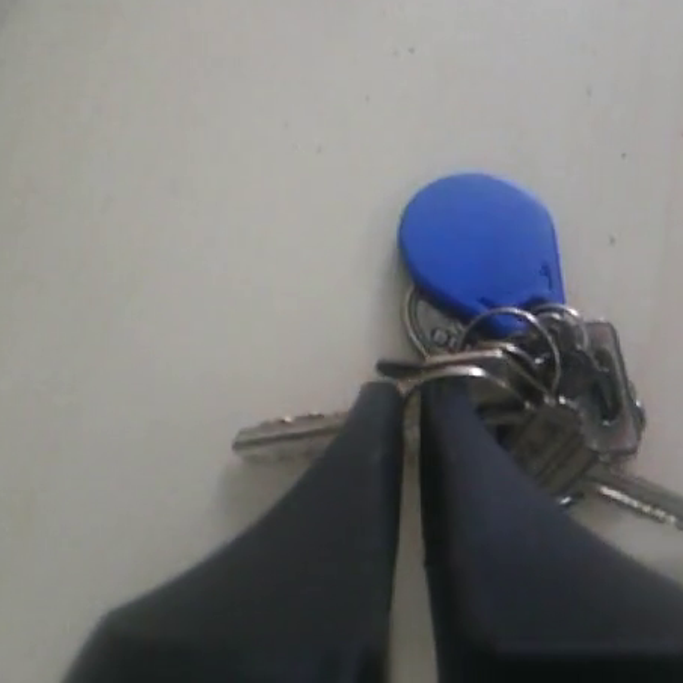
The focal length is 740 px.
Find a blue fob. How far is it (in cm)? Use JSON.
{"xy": [480, 248], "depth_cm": 14.3}
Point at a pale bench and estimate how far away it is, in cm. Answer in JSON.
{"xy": [166, 186], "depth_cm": 15.7}
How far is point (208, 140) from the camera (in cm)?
16.0
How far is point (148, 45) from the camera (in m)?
0.165
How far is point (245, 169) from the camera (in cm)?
15.9
